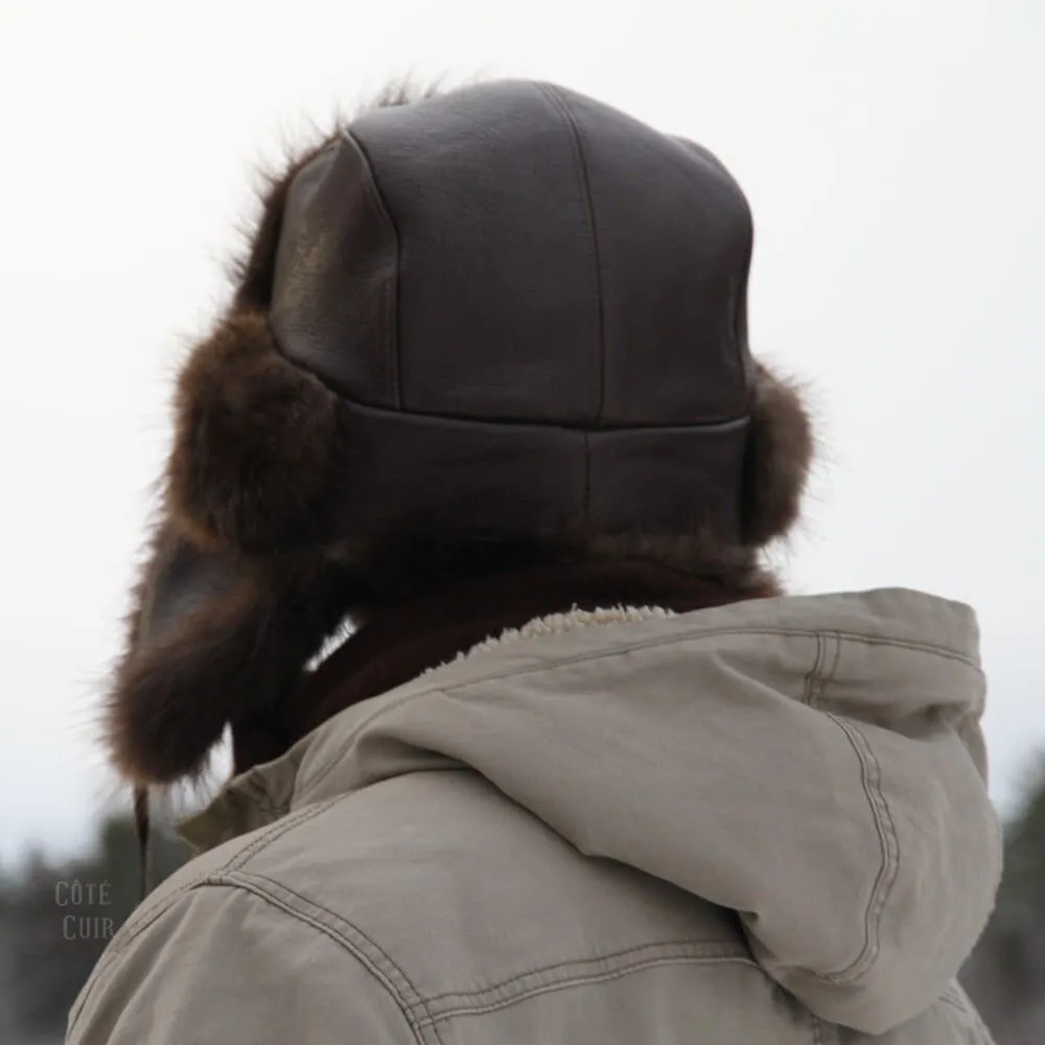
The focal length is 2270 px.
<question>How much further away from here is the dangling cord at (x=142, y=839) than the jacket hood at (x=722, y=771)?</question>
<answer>310 millimetres</answer>
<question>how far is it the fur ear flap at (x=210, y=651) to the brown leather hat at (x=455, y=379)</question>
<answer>174 millimetres</answer>
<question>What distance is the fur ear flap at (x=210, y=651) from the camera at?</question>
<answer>1071 millimetres</answer>
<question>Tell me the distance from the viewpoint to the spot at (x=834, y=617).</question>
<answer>950 millimetres</answer>
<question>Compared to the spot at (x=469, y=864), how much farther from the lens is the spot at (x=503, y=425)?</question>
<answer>186 millimetres</answer>
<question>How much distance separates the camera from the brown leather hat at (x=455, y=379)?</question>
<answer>1044 millimetres</answer>
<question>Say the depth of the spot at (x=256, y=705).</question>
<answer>1089 millimetres</answer>
